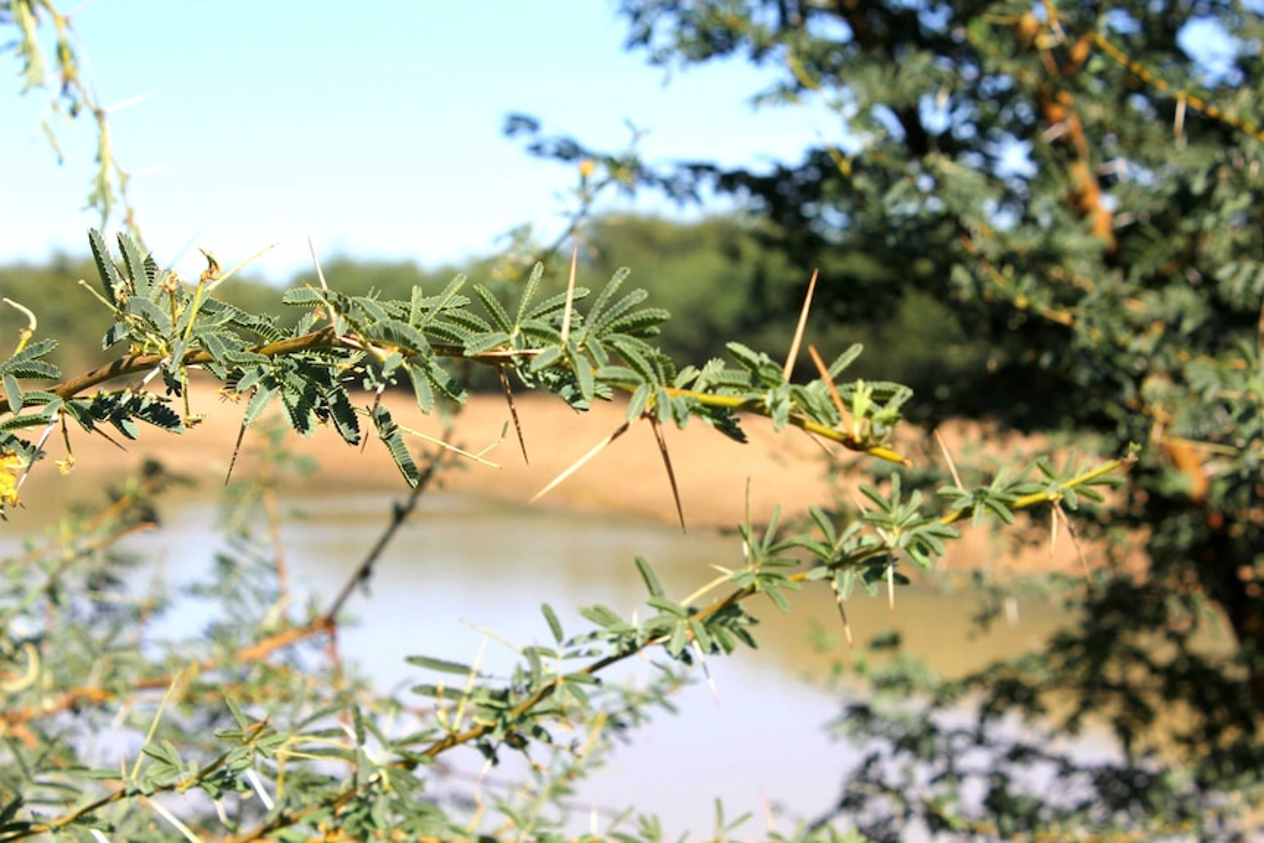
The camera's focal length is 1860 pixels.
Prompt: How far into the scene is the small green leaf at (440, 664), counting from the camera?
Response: Its depth is about 50.9 cm.

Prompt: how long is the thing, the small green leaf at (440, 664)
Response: That's around 2.0 cm.

